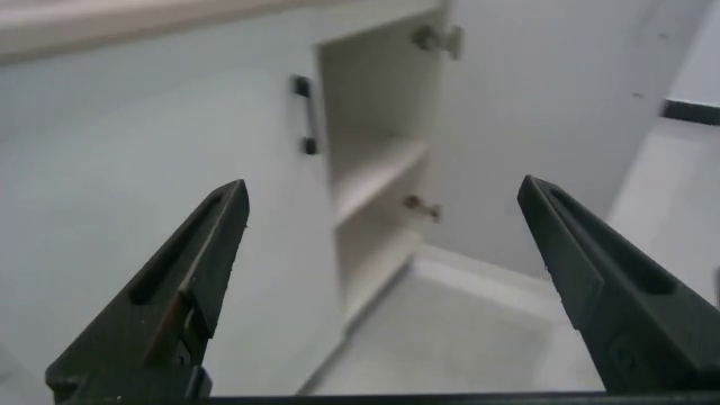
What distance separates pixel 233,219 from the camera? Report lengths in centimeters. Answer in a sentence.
Pixel 233,219 has a depth from the camera of 11.6cm.

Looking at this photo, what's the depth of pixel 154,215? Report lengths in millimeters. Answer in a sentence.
The distance between the lens and pixel 154,215 is 364mm.

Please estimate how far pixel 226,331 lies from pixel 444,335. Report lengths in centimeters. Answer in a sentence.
Measured point to point, pixel 226,331 and pixel 444,335 are 59.8cm apart.

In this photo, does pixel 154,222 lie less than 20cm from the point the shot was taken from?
no

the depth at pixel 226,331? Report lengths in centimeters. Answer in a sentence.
The z-distance from the camera to pixel 226,331 is 50.8cm.

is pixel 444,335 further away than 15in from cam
yes

